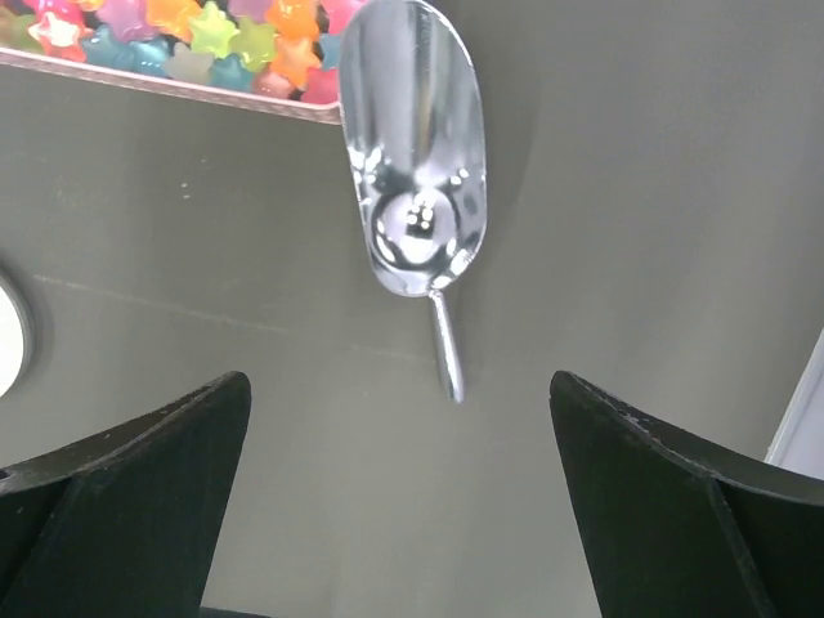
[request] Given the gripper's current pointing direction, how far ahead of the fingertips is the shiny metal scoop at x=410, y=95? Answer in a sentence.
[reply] I'd say 128 millimetres.
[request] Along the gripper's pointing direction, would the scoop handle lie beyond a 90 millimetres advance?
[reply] no
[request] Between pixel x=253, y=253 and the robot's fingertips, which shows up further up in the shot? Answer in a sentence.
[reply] Pixel x=253, y=253 is further up in the shot.
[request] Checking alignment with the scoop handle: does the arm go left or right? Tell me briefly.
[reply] Should be right.
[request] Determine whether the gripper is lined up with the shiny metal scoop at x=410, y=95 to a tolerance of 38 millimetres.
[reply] yes
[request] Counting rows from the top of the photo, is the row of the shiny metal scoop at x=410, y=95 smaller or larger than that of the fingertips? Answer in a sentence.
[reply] The row number is smaller for the shiny metal scoop at x=410, y=95.
